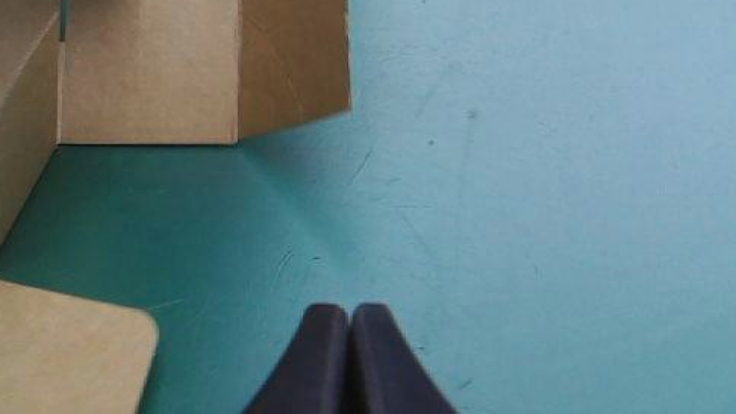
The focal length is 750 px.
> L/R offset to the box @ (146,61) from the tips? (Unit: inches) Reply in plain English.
Measured left/right from the fingertips, the box @ (146,61) sits 4.5 in left.
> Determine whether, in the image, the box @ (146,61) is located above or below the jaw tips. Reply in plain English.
In the image, the box @ (146,61) is above the jaw tips.
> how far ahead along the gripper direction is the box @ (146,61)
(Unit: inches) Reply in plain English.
Looking down the gripper's axis, the fingertips are behind the box @ (146,61) by 12.9 in.
